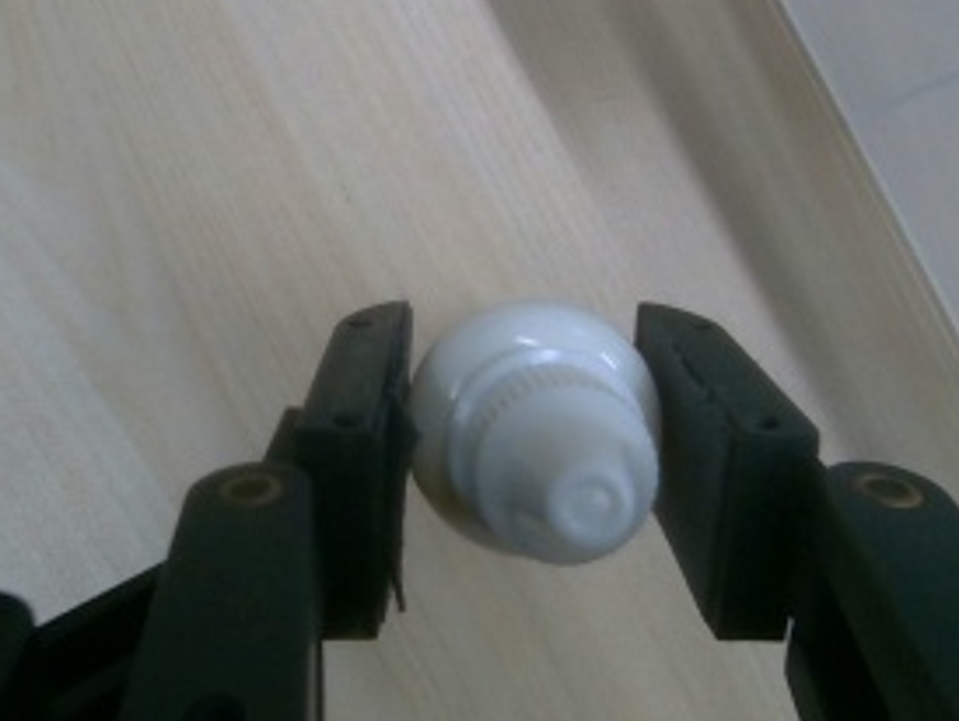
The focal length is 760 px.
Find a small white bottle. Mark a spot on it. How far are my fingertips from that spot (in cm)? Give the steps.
Where the fingertips would meet: at (510, 355), depth: about 11.2 cm
Small white bottle: at (530, 390), depth: about 7.9 cm
Forward = object depth - fingertip depth = 7.9 - 11.2 = -3.3 cm
Right of the fingertips: about -0.1 cm
Down from the fingertips: about 0.2 cm
Straight-line distance = sqrt(forward^2 + right^2 + down^2) = sqrt((-3.3)^2 + (-0.1)^2 + 0.2^2) = 3.3 cm
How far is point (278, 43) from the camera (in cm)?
15.5
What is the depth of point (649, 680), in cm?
16.3
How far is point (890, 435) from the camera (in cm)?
16.7
